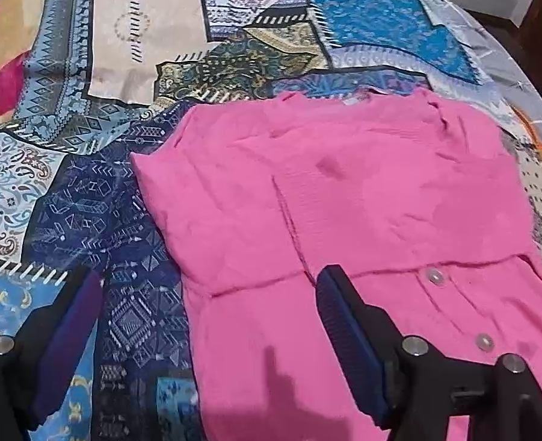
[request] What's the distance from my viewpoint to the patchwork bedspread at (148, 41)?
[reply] 454 mm.
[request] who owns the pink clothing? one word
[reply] Unknown
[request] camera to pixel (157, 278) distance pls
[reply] About 240 mm from the camera.
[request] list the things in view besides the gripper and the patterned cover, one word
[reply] Garment
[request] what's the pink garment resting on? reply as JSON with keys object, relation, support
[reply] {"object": "pink garment", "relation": "on", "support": "patterned patchwork fabric"}
